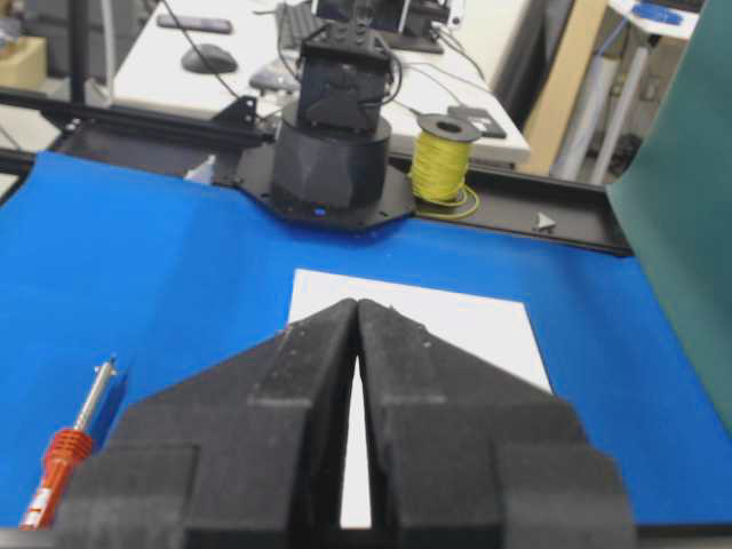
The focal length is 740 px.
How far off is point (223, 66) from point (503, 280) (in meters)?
0.52

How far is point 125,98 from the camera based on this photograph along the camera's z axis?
0.83m

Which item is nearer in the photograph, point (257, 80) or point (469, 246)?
point (469, 246)

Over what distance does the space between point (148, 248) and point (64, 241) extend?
0.194 feet

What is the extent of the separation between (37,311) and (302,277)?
17.7 cm

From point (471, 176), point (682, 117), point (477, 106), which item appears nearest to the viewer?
point (682, 117)

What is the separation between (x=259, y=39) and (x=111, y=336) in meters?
0.71

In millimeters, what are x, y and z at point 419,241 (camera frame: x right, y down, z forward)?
(47, -35, 606)

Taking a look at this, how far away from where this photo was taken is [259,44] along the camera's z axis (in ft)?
3.41

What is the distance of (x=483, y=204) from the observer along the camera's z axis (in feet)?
2.36

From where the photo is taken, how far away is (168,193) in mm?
623

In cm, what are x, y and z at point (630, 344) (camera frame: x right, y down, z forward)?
(19.5, 4.3, 53.7)

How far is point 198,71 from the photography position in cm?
91.7

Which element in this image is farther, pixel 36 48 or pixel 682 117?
pixel 36 48

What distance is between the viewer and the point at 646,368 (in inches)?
20.33

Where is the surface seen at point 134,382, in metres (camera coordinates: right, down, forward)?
(-0.128, 0.055, 0.421)

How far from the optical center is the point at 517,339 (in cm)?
51.3

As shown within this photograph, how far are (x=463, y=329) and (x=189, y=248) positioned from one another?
21.0 cm

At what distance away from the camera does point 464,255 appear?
601 millimetres

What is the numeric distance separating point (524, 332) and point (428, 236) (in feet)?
0.44

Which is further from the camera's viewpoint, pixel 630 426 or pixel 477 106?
pixel 477 106

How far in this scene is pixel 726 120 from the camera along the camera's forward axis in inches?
20.06

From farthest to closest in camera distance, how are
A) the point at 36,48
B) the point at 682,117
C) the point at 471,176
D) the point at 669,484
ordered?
1. the point at 36,48
2. the point at 471,176
3. the point at 682,117
4. the point at 669,484
